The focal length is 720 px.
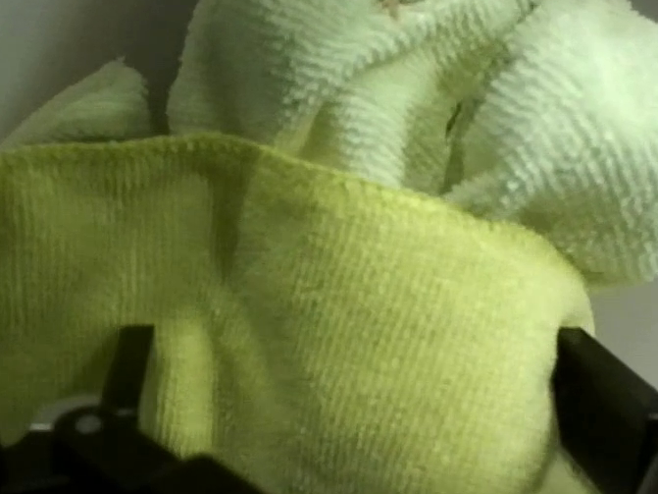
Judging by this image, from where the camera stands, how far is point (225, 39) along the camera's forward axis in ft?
0.475

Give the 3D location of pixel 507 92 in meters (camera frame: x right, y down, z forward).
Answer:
(0.030, -0.026, 0.130)

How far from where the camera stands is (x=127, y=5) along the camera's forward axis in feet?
0.563

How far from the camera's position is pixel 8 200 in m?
0.137

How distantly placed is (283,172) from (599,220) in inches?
2.24

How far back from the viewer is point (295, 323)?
13.4 centimetres

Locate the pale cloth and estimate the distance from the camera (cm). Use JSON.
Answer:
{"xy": [370, 42], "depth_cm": 14.4}

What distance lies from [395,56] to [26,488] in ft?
0.340

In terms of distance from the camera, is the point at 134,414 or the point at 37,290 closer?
the point at 134,414

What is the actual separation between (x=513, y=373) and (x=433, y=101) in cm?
5.3

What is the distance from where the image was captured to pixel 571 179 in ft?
0.433

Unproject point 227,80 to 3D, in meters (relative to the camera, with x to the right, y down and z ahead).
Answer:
(-0.021, -0.035, 0.148)

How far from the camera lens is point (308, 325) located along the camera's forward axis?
134 millimetres

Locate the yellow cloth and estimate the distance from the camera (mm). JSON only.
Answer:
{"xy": [348, 267], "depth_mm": 133}

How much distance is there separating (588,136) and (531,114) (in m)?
0.010

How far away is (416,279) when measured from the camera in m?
0.134

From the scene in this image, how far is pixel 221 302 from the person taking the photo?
0.470 feet
